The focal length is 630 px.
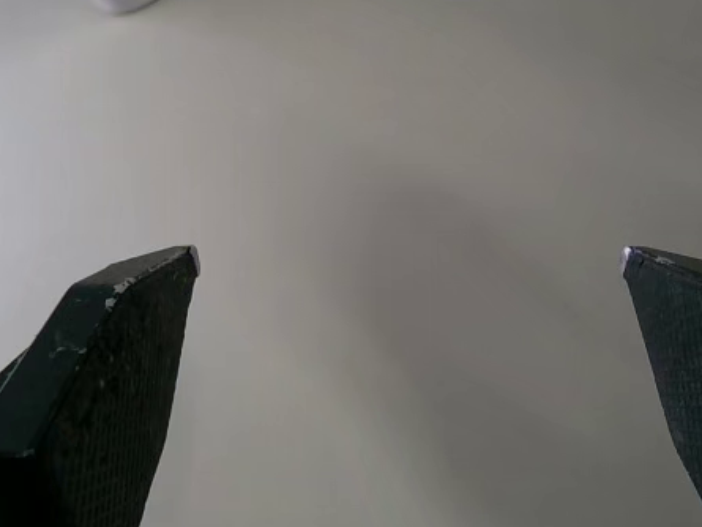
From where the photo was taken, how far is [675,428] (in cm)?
8.7

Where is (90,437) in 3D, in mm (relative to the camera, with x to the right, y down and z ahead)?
(-27, 18, 65)

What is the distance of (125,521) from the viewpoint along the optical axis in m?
0.073

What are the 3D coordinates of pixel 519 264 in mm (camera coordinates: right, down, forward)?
(32, 0, 120)

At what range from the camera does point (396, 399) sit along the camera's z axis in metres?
0.117

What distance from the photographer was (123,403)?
2.82 inches

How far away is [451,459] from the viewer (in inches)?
4.25

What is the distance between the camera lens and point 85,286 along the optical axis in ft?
0.247

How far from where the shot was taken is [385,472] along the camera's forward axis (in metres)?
0.111

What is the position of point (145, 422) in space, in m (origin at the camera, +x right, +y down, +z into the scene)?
(-0.026, 0.020, 0.079)

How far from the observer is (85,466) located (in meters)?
0.064

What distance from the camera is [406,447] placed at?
0.112m
